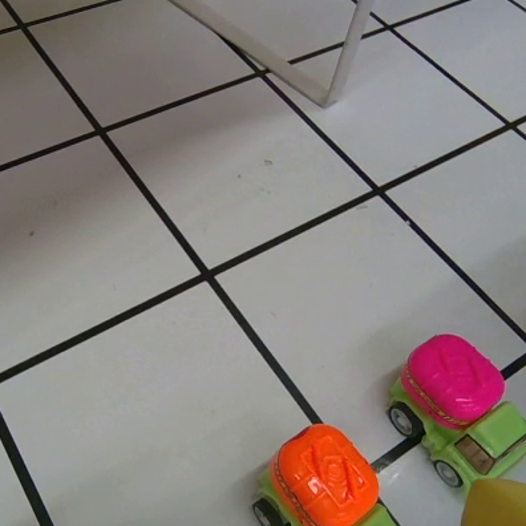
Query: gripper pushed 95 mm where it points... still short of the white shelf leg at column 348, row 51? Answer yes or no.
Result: Yes
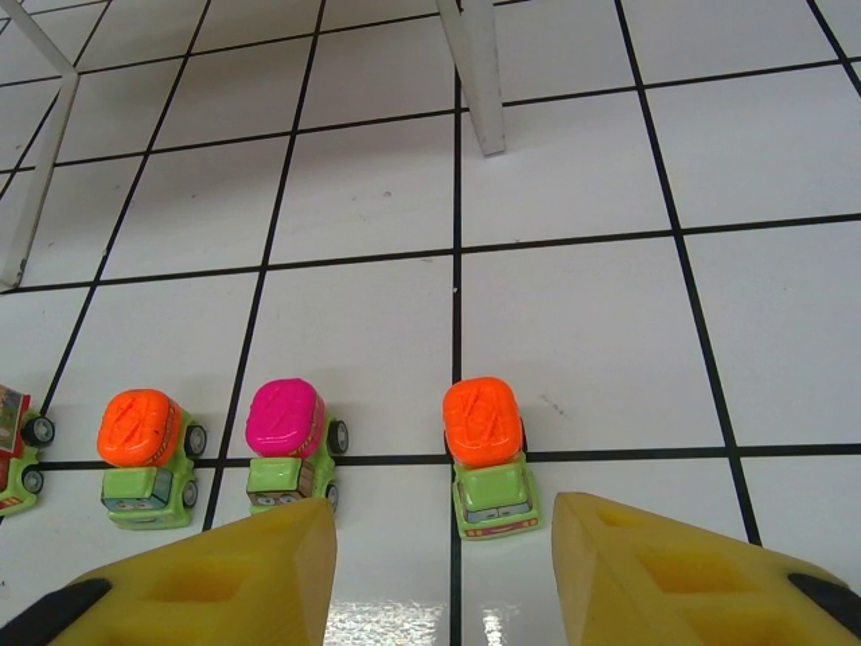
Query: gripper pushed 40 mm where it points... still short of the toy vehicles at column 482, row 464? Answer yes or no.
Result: Yes
